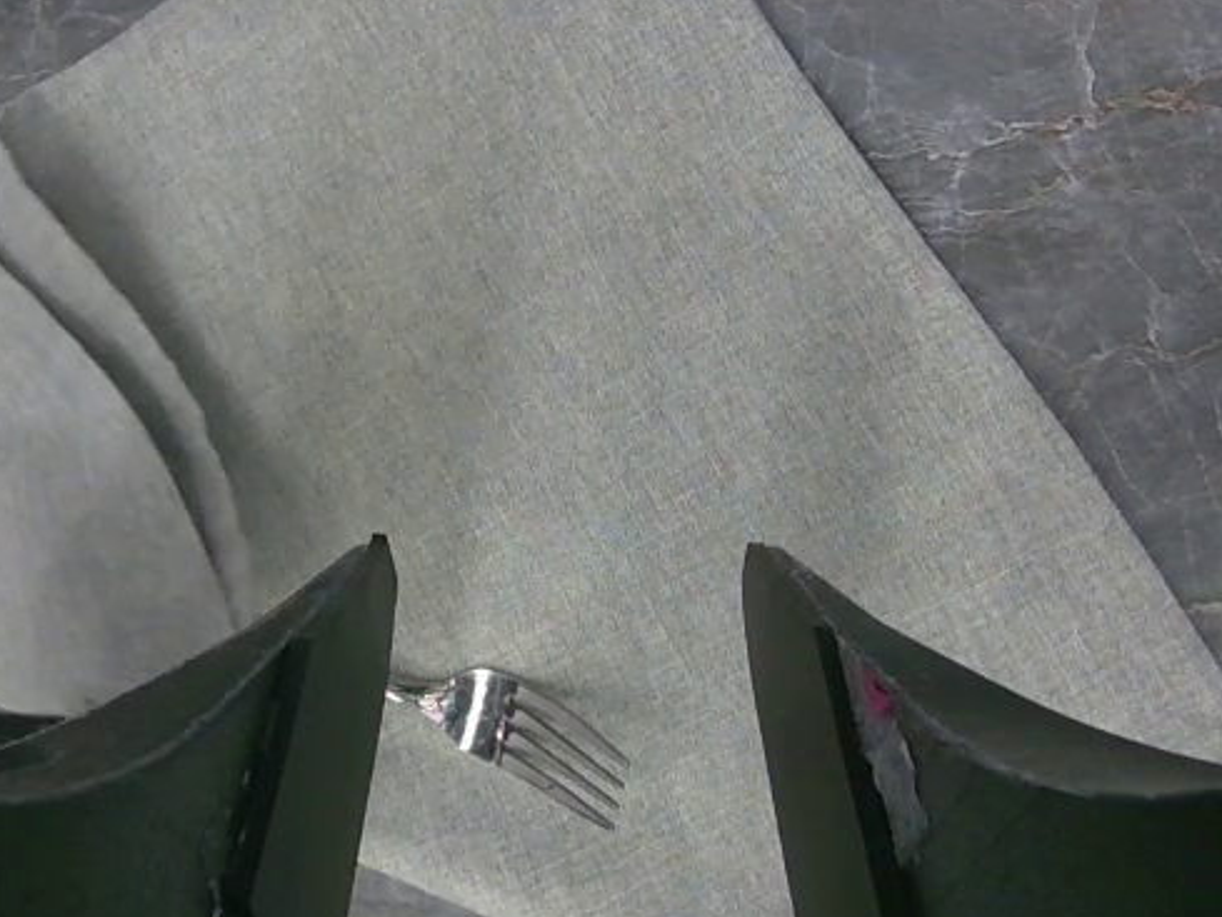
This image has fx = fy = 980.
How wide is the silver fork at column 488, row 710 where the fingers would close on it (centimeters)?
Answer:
2.5 cm
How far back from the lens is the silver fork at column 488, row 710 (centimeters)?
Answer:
28.9 cm
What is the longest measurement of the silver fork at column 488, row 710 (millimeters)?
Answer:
64 mm
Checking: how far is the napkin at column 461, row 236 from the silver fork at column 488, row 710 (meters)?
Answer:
0.141 m
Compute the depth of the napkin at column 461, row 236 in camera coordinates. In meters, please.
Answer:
0.290 m
